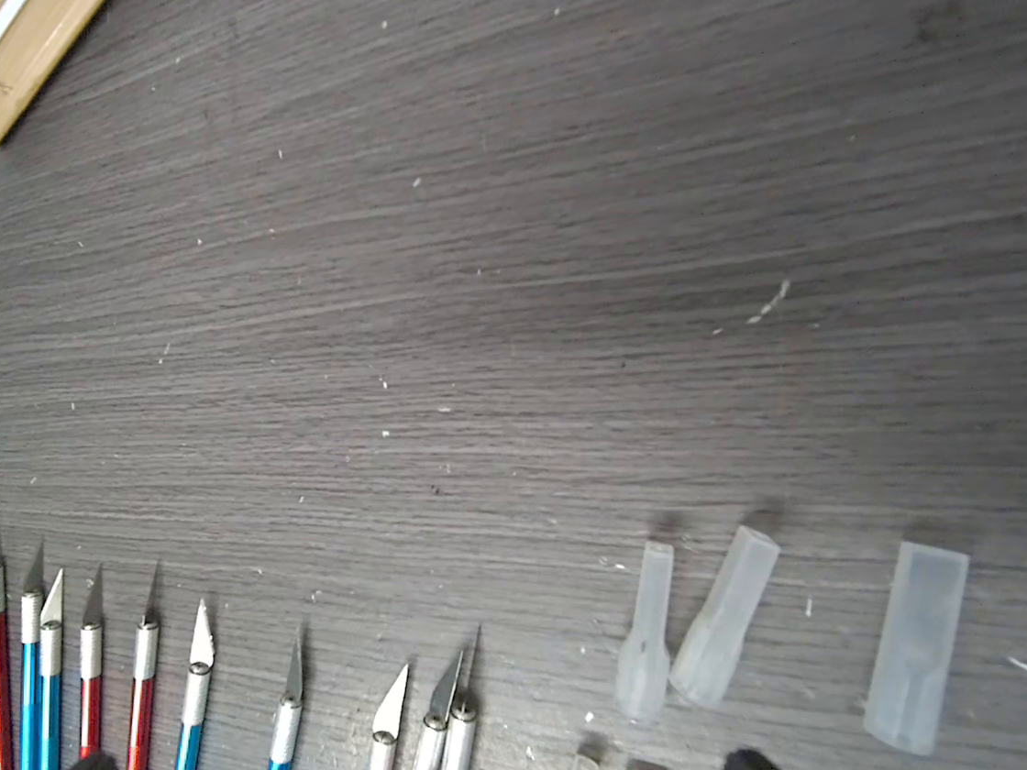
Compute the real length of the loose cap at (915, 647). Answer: I'd put the loose cap at (915, 647) at 4.1 cm.
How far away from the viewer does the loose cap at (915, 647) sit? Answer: Roughly 13.3 cm from the viewpoint.
